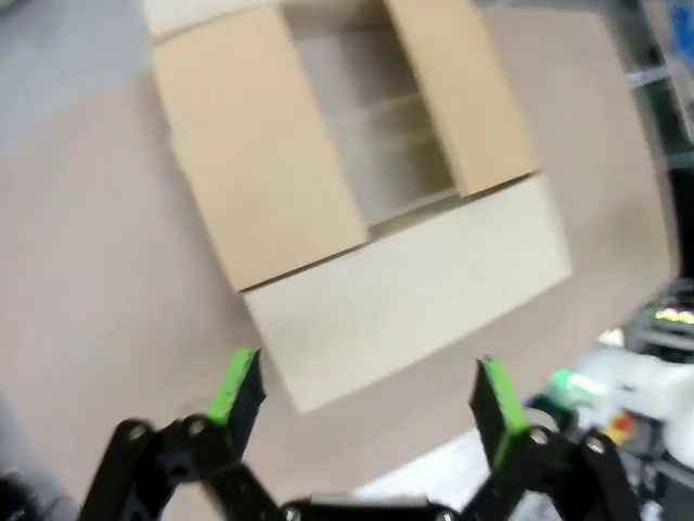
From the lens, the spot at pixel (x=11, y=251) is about 0.351 m away.
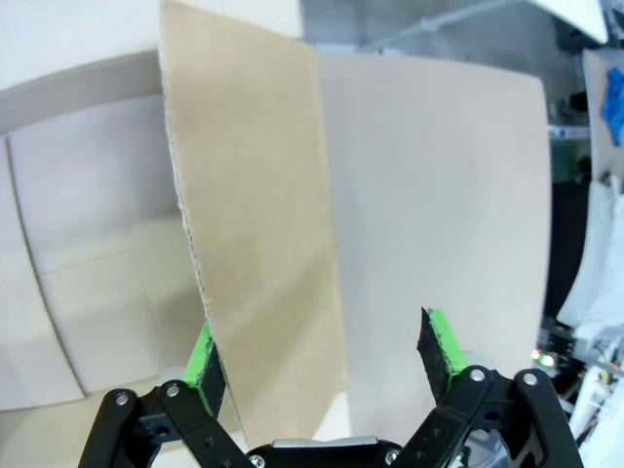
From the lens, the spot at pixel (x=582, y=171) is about 1.745 m away.
